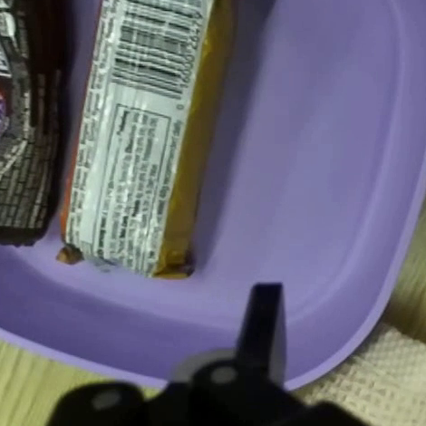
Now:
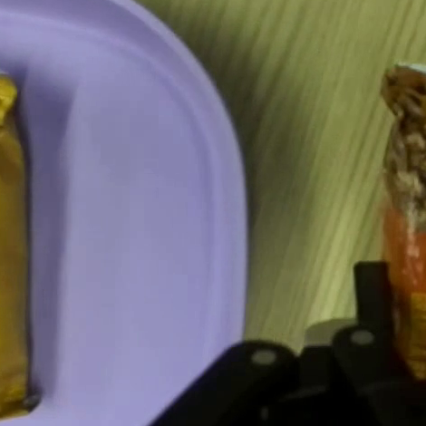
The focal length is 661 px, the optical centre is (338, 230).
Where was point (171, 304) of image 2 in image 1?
[334, 195]
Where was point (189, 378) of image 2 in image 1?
[337, 270]
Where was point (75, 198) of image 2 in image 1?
[265, 80]
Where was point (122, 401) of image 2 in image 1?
hidden
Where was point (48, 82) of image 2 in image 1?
out of view
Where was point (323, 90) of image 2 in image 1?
out of view
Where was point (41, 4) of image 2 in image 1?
out of view
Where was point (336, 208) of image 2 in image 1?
out of view
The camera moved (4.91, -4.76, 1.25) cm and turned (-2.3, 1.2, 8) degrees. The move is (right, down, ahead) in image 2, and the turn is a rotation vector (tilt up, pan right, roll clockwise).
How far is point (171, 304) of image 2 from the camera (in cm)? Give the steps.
Same point in image 1: (334, 195)
Lens distortion: small
Without the rotation = (334, 195) rotated by (2.3, -1.2, -8) degrees = (313, 170)
Parallax in x = 313 − 171 = 142 px
Pixels from centre = 313 − 338 = -25 px
Depth = (focal length × move right − pixels from centre × move ahead) ÷ parallax = (661 × 4.91 − (-25) × 1.25) ÷ 142 = (3245.51 − (-31.25)) ÷ 142 = 3276.76 ÷ 142 = 23.1 cm
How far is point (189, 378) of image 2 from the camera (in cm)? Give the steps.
Same point in image 1: (337, 270)
Lens distortion: small
Without the rotation = (337, 270) rotated by (2.3, -1.2, -8) degrees = (327, 244)
Parallax in x = 327 − 189 = 138 px
Pixels from centre = 327 − 338 = -11 px
Depth = (focal length × move right − pixels from centre × move ahead) ÷ parallax = (661 × 4.91 − (-11) × 1.25) ÷ 138 = (3245.51 − (-13.75)) ÷ 138 = 3259.26 ÷ 138 = 23.6 cm
